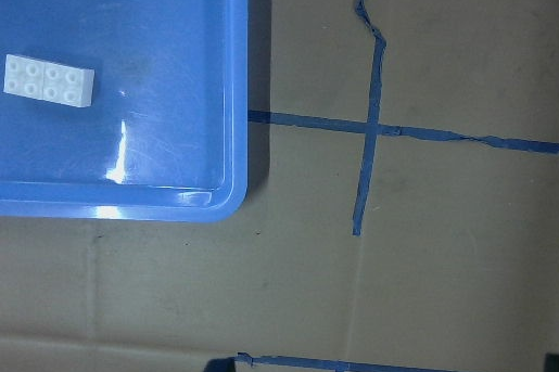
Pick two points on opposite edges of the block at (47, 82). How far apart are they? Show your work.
Physical size ≈ 3.3 cm
Edge pixels: (44, 100), (52, 61)
Size in the image = sqrt((52 - 44)^2 + (100 - 61)^2) = 40 px
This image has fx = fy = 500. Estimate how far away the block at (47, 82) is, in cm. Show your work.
Distance from the camera = focal length * physical size / size in the image = 500 * 3.3 / 40 = 41.2 cm
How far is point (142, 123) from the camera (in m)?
0.449
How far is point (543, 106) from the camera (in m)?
0.454
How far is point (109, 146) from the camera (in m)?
0.453
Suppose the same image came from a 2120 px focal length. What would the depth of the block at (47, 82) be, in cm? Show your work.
Distance from the camera = focal length * physical size / size in the image = 2120 * 3.3 / 40 = 174.9 cm
